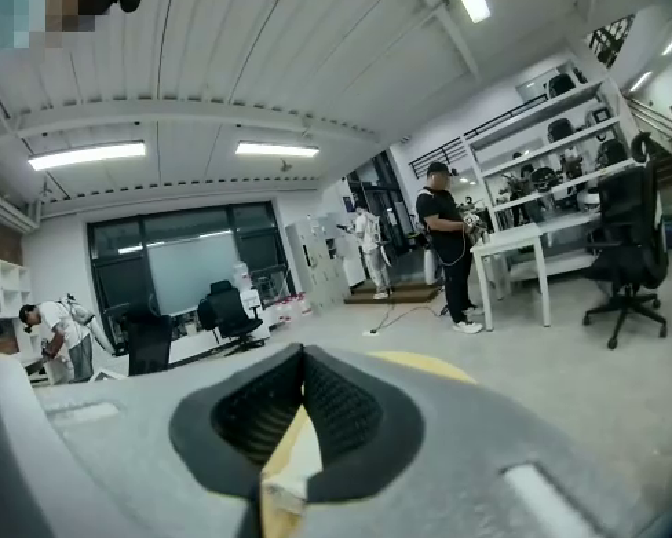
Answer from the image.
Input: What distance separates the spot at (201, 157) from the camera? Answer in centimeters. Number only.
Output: 242.9
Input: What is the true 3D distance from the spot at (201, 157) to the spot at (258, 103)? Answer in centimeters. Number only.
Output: 129.6
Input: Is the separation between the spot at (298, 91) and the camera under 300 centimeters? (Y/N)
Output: Y
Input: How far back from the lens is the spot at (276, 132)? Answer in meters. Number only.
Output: 2.557
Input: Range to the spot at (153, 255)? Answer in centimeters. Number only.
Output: 288.0
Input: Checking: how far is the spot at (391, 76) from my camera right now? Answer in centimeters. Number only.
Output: 204.4
